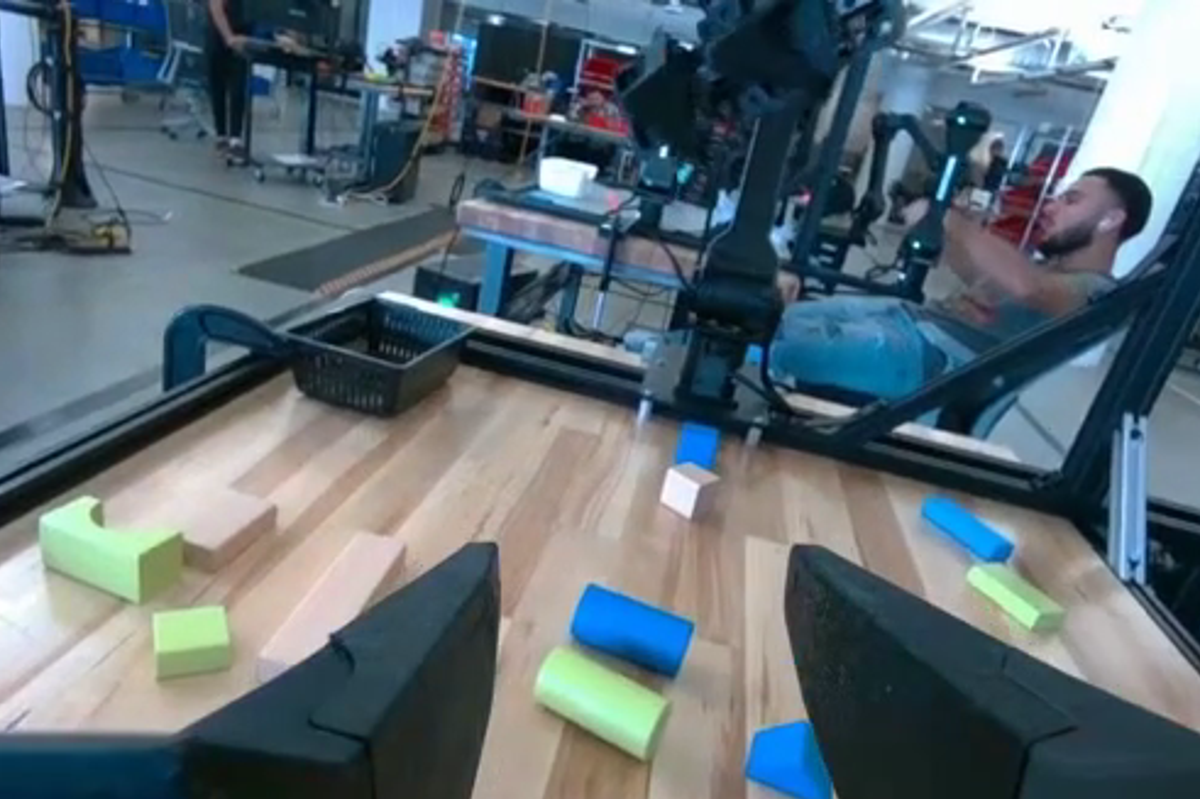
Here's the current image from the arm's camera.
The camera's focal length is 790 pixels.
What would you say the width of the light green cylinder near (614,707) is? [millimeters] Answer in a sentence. The real-world width of the light green cylinder near (614,707) is close to 28 mm.
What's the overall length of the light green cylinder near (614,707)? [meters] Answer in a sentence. The longest measurement of the light green cylinder near (614,707) is around 0.06 m.
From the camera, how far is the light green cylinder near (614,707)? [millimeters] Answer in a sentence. The z-distance from the camera to the light green cylinder near (614,707) is 367 mm.
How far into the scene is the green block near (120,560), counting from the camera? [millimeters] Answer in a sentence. Seen from the camera, the green block near (120,560) lies at a depth of 385 mm.
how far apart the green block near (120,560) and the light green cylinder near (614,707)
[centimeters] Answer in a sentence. The distance separating the green block near (120,560) and the light green cylinder near (614,707) is roughly 25 cm.
